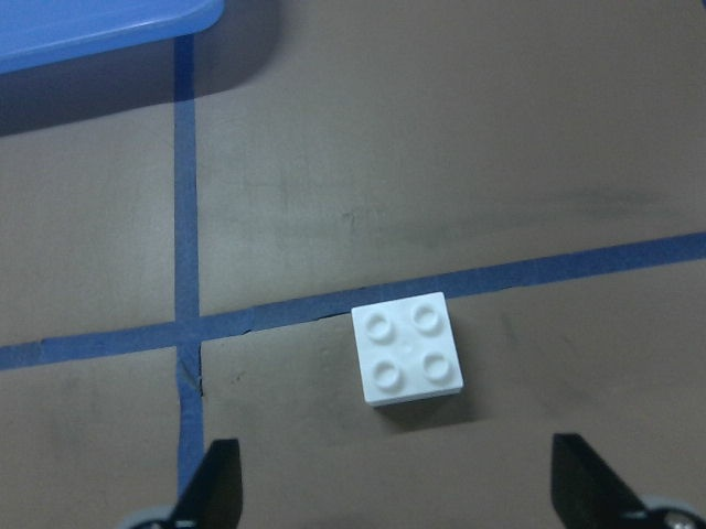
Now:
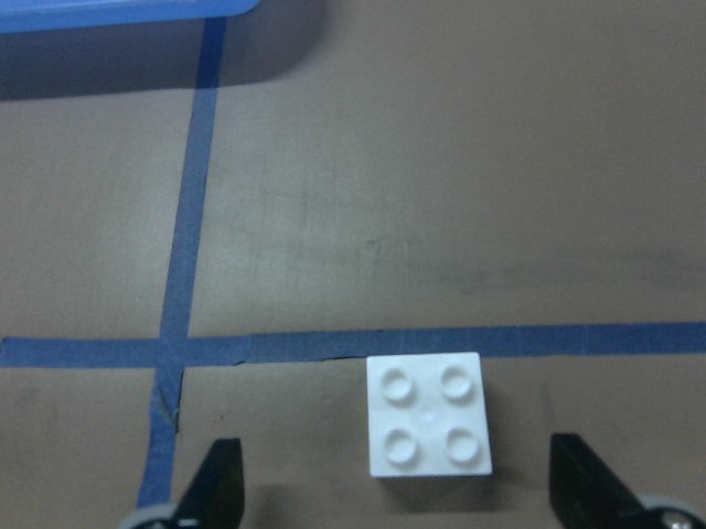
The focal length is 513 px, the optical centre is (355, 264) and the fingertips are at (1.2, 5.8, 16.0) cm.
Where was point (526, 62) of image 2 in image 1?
[463, 40]
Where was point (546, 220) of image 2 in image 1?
[494, 176]
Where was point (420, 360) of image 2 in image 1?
[396, 304]
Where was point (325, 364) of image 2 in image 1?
[320, 322]
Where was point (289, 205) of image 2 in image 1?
[271, 193]
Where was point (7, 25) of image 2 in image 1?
[1, 68]
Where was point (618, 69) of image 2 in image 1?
[545, 39]
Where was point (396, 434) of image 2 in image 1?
[382, 366]
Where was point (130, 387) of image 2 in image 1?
[157, 364]
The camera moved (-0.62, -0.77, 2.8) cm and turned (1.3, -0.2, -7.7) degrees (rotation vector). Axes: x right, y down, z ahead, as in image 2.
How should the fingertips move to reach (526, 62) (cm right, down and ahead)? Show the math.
In image 1: (463, 40)
Lens distortion: small
With the camera's turn undone = (463, 40) rotated by (-1.3, 0.2, 7.7) degrees = (492, 70)
Shift in x = 492 - 526 = -34 px
Pixels from centre = 492 - 355 = 137 px
Depth = (focal length * move right - pixels from centre * move ahead) / shift = (513 * (-0.62) - 137 * 2.8) / (-34) = (-318.06 - 383.6) / (-34) = -701.66 / (-34) = 20.6 cm
Right of the camera = (x - centre x) * depth / focal length = (526 - 355) * 20.6 / 513 = 6.9 cm
Down from the camera = (y - centre y) * depth / focal length = (62 - 264) * 20.6 / 513 = -8.1 cm
Offset = (right, down, depth) - fingertips = (6.9, -8.1, 20.6) - (1.2, 5.8, 16.0) = (5.7, -13.9, 4.6) cm
Is that point where the fingertips would close? no
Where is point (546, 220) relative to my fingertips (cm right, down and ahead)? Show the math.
In image 1: (494, 176)
Lens distortion: small
With the camera's turn undone = (494, 176) rotated by (-1.3, 0.2, 7.7) degrees = (505, 207)
Shift in x = 505 - 546 = -41 px
Pixels from centre = 505 - 355 = 150 px
Depth = (focal length * move right - pixels from centre * move ahead) / shift = (513 * (-0.62) - 150 * 2.8) / (-41) = (-318.06 - 420) / (-41) = -738.06 / (-41) = 18.0 cm
Right of the camera = (x - centre x) * depth / focal length = (546 - 355) * 18.0 / 513 = 6.7 cm
Down from the camera = (y - centre y) * depth / focal length = (220 - 264) * 18.0 / 513 = -1.5 cm
Offset = (right, down, depth) - fingertips = (6.7, -1.5, 18.0) - (1.2, 5.8, 16.0) = (5.5, -7.3, 2.0) cm
Is that point where the fingertips would close? no
